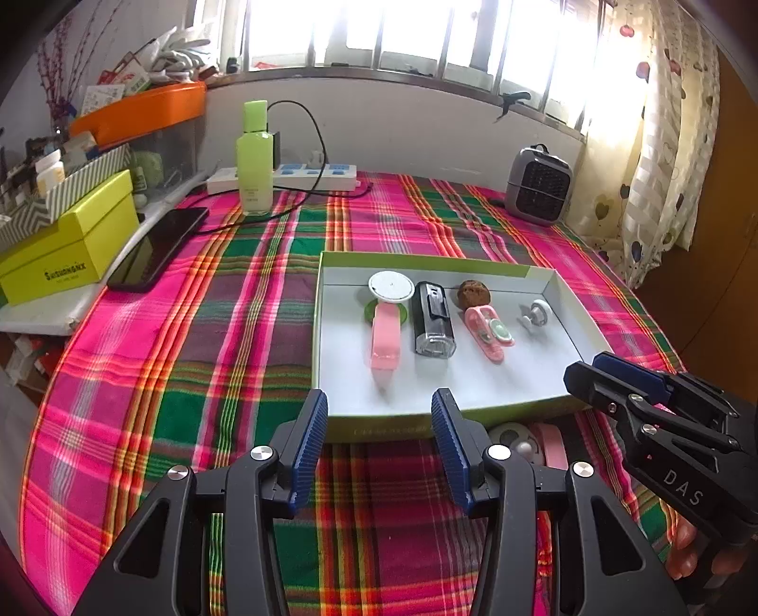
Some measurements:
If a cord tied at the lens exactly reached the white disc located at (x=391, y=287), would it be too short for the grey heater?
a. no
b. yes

b.

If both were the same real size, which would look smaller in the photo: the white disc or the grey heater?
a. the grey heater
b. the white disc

a.

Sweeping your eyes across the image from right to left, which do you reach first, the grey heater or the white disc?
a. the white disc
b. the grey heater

b.

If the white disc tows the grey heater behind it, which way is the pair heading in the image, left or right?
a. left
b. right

a.

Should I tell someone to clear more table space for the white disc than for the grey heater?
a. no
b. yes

a.

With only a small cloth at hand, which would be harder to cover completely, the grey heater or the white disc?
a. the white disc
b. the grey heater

b.

